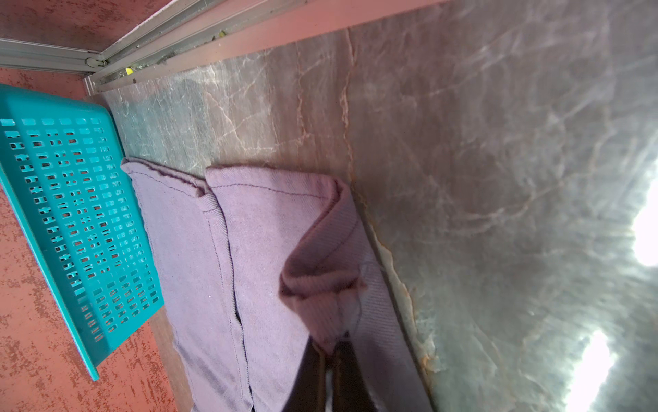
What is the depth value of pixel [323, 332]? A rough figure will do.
82 mm.

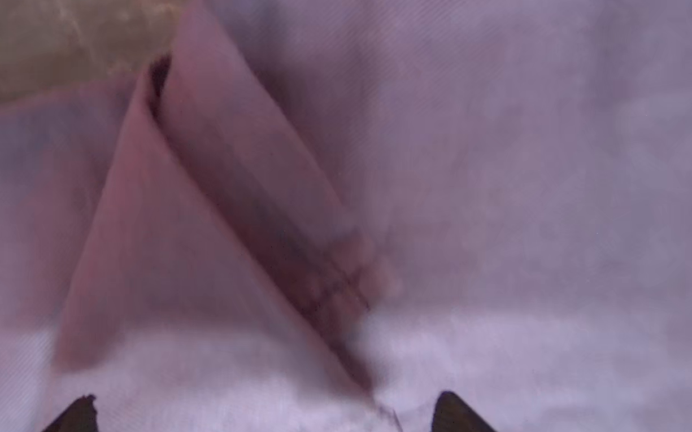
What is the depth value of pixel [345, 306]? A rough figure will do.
131 mm.

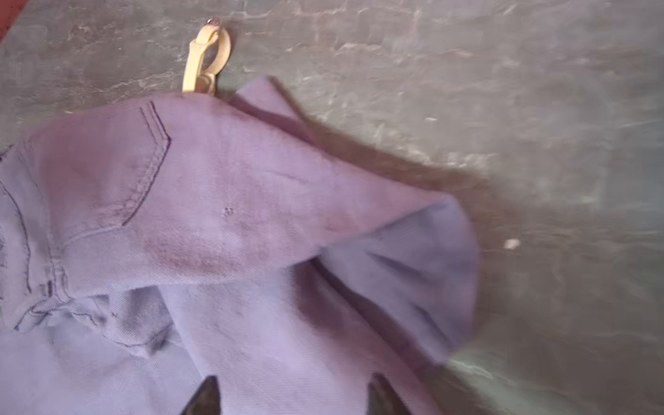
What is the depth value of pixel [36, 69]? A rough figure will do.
361 mm.

